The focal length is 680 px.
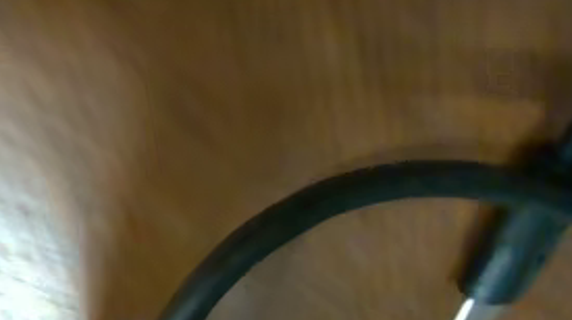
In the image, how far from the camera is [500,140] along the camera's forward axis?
0.281 ft

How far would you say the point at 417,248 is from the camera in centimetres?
9.3

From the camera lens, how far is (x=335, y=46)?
0.073 m

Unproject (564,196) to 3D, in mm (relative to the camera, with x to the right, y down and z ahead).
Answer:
(33, 4, 91)

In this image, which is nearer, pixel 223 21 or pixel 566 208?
pixel 223 21

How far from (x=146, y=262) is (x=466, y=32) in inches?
1.78

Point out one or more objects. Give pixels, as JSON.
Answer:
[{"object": "cable", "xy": [310, 204]}]

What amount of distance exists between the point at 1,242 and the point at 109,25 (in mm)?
31

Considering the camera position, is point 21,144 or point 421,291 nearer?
point 21,144

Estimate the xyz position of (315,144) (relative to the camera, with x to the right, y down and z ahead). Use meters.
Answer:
(0.003, -0.002, 0.079)

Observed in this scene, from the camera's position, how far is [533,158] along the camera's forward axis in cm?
8.9

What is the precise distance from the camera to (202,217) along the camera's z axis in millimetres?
81

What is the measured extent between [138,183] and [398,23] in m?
0.033

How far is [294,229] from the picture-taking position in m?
0.084

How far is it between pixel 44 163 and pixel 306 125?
3.0cm

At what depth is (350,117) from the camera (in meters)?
0.078

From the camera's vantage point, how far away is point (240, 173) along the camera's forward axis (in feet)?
0.259

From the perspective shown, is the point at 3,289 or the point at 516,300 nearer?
the point at 3,289
